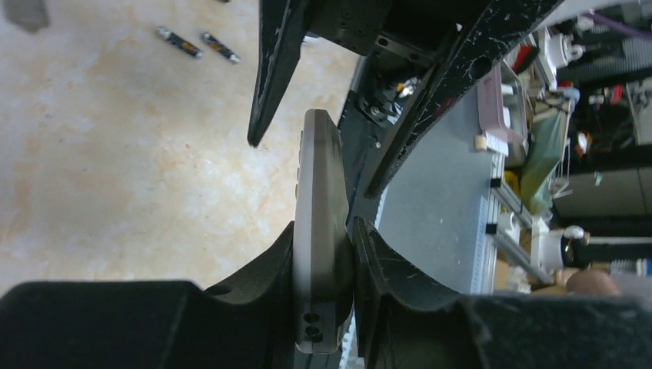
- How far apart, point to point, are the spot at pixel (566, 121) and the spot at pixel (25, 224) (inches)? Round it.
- Approximately 126 in.
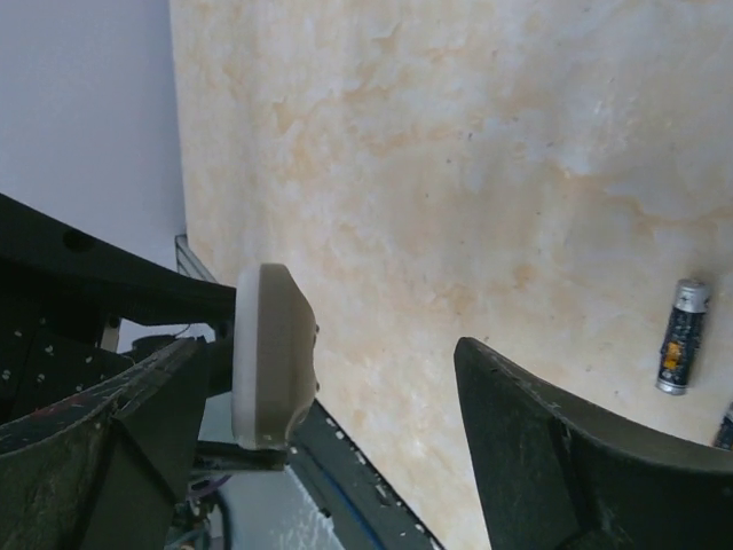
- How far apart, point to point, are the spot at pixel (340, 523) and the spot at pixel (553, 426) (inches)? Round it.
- Approximately 17 in.
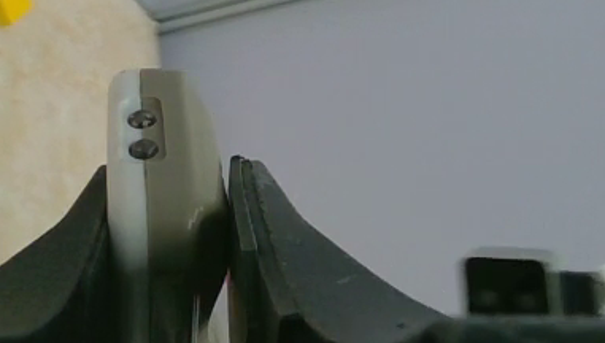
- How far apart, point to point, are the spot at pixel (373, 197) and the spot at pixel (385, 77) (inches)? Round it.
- Approximately 6 in.
